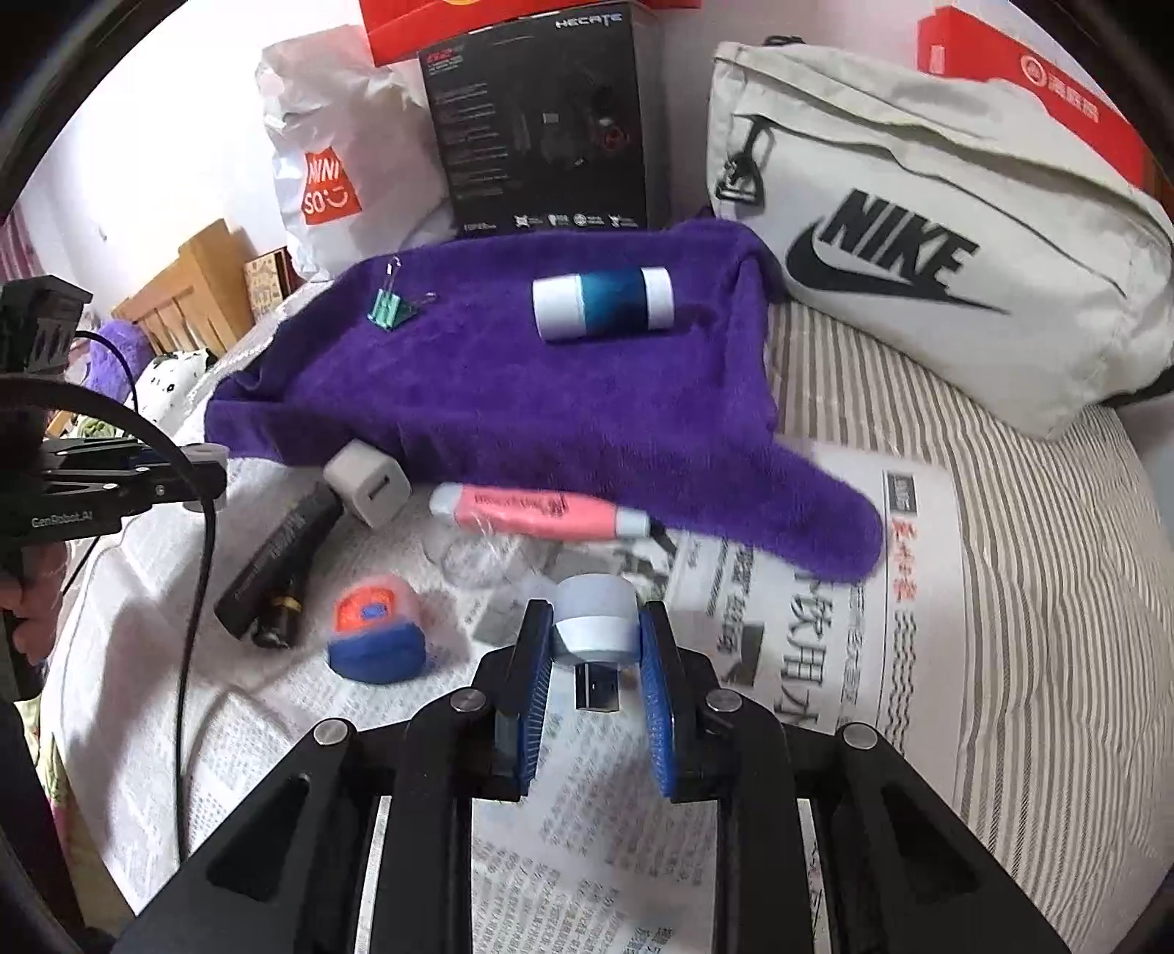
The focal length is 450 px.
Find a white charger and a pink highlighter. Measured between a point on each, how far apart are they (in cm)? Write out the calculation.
White charger: pixel (367, 485), depth ≈ 17.1 cm
Pink highlighter: pixel (536, 511), depth ≈ 16.9 cm
Difference across the image ≈ 7.4 cm
Depth difference = 17.1 - 16.9 = 0.2 cm
Distance = sqrt(difference across the image^2 + depth difference^2) = sqrt(7.4^2 + 0.2^2) = 7.4 cm
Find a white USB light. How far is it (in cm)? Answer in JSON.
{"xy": [595, 624], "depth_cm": 10.7}
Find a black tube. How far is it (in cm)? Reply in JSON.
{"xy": [283, 558], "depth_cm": 15.3}
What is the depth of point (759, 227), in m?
0.244
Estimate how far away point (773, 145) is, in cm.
20.3
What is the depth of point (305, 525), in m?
0.164
